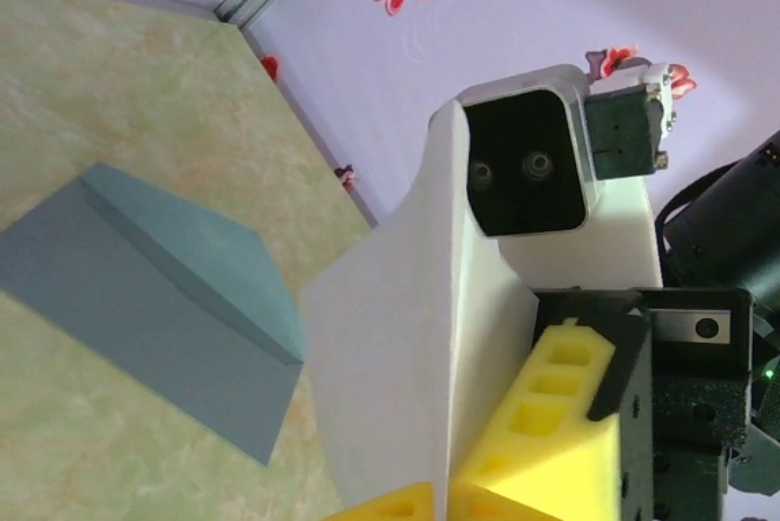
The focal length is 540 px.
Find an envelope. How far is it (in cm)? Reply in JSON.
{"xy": [163, 301], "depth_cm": 38.4}
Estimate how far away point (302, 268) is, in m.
0.541
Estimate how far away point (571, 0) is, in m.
0.600
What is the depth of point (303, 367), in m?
0.474
